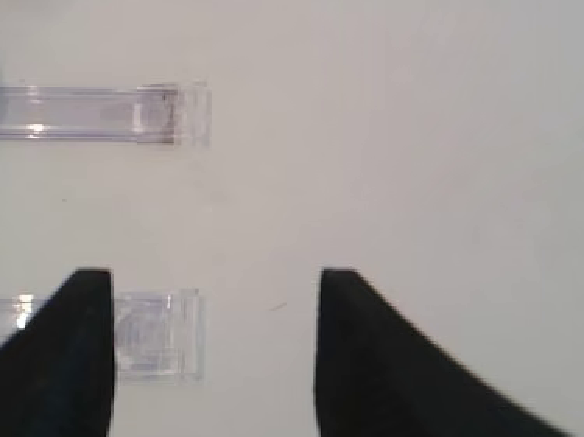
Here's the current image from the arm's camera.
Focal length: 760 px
Length of the straight line joining the spot at (346,5) and the spot at (427,195)? Measure in cm. Leave out the unit.
Answer: 13.5
Find the distance between the spot at (390,380) and the camera. Measure in cm. Leave out the unit.
Answer: 8.8
How far from the camera would you say the spot at (511,207) is? Measure in cm. Leave out the unit.
Answer: 37.2
What's the depth of the spot at (265,322) in this frame? Measure in cm. Leave out the unit.
Answer: 32.1
